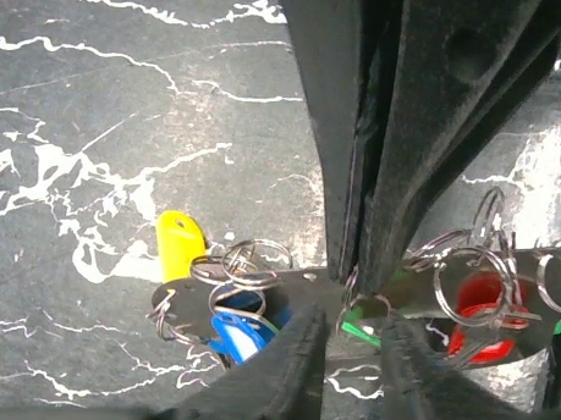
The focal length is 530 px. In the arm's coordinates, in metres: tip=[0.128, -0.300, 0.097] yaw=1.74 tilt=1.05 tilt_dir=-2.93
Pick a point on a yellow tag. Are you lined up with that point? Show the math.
Yellow tag: at (180, 236)
Spot straight below the gripper: (353, 317)
Error right in the image ≈ -0.082 m
Error up in the image ≈ 0.038 m
Image right, in the arm's axes = (cos(yaw), sin(yaw)) = (cos(1.74), sin(1.74)) = (-0.168, 0.986)
Image up, in the arm's axes = (-sin(yaw), cos(yaw)) = (-0.986, -0.168)
Move = error right * image right + error up * image up = -0.082 * (-0.168, 0.986) + 0.038 * (-0.986, -0.168) = (-0.024, -0.087) m
Goal = tip + move = (0.128, -0.300) + (-0.024, -0.087) = (0.104, -0.387) m
Length of the move = sqrt((-0.024)^2 + (-0.087)^2) = 0.090 m
Lined up (within 0.02 m)? 0.090 >= 0.02, so no
